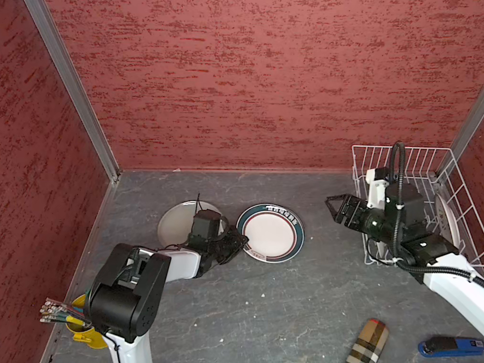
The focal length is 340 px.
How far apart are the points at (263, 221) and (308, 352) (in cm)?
39.5
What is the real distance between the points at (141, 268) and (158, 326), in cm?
38.2
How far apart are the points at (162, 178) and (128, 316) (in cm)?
79.6
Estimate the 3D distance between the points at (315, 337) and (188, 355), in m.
0.318
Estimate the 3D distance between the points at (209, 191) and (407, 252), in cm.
75.1
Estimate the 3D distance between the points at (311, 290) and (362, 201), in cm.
34.7
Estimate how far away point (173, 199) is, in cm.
116.8
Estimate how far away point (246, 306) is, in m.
0.924
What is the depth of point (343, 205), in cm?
73.0
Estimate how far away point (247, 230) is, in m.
1.021
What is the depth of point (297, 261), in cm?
101.4
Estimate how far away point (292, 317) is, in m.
0.904
